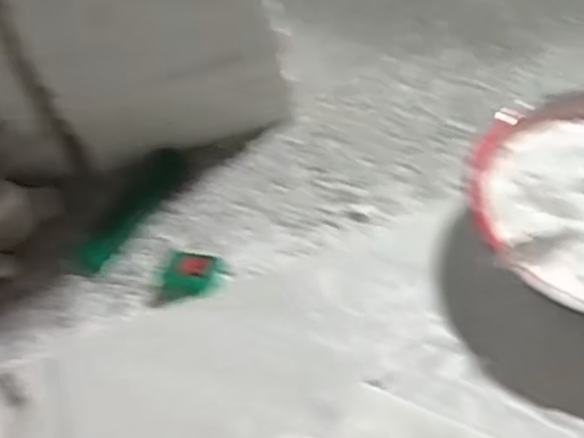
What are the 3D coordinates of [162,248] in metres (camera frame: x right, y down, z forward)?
(-0.084, 0.019, 0.503)

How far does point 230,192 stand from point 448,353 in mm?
190

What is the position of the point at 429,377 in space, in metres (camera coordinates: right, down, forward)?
(0.076, 0.088, 0.418)

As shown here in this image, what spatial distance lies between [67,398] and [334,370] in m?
0.15

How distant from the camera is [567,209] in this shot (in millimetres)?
436

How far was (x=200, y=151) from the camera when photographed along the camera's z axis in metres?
0.55

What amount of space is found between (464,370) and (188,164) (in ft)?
0.81

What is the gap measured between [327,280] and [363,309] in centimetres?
3.2

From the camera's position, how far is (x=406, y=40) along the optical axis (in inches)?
23.65

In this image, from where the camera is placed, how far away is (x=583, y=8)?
23.63 inches

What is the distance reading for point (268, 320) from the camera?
45.2cm

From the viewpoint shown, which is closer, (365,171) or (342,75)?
(365,171)

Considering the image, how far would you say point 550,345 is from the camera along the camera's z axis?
0.42m

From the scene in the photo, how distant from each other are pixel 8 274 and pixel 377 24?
1.106ft

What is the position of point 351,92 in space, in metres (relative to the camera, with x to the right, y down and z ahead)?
(0.046, -0.096, 0.568)

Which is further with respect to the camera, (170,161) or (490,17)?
(490,17)

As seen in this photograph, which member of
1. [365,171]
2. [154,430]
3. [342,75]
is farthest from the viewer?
[342,75]

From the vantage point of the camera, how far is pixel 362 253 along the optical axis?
0.47m

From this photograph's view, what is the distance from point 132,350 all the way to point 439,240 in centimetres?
19.7

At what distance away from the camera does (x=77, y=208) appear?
1.727 feet

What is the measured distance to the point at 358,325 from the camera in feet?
1.44

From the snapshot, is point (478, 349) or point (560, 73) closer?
point (478, 349)

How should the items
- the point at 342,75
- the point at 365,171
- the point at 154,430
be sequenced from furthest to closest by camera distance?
the point at 342,75 > the point at 365,171 > the point at 154,430
